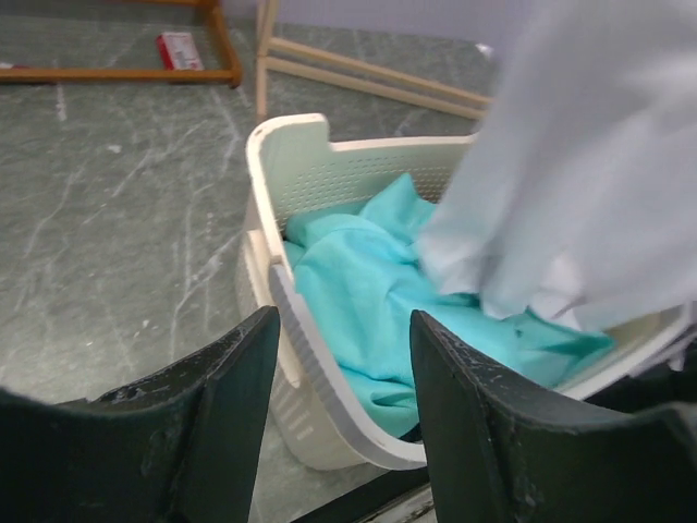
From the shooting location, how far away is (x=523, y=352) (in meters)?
0.393

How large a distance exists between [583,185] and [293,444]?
29.8 cm

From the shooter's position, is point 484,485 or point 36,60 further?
point 36,60

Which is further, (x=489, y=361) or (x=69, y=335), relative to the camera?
(x=69, y=335)

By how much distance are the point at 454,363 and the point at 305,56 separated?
2.139 feet

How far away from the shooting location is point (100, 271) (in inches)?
16.21

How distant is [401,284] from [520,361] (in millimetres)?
129

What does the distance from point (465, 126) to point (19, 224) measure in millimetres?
673

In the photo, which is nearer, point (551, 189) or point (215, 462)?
point (215, 462)

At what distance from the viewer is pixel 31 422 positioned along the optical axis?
0.037 m

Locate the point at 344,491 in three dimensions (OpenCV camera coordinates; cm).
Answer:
(-0.3, 21.0, 39.1)

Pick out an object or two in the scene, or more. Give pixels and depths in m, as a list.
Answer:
- shirt (599, 163): 0.257 m

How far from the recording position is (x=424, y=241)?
0.358 m

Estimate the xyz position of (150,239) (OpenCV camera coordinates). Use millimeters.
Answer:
(-207, -27, 447)

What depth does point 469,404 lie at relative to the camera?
0.075 m

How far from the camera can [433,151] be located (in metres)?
0.445

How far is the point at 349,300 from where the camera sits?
0.358 m

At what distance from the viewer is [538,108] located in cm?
25.8
